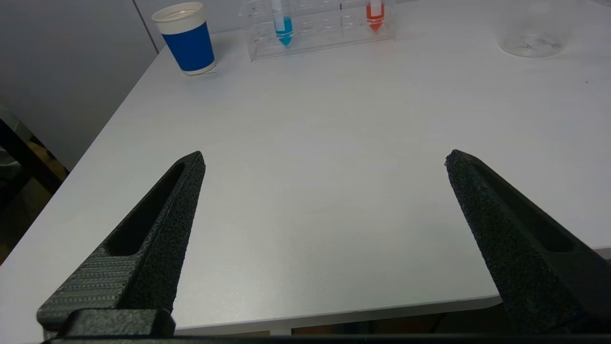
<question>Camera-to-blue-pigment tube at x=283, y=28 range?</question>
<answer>496 millimeters, roughly.</answer>
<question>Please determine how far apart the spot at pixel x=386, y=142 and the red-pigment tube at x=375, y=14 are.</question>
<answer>277 millimeters or so.</answer>
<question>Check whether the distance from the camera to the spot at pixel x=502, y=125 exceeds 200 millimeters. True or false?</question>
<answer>True</answer>
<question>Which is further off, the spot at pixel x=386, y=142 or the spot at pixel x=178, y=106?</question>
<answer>The spot at pixel x=178, y=106 is the more distant one.</answer>
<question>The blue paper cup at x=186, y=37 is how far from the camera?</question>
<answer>It's roughly 464 millimeters from the lens.</answer>
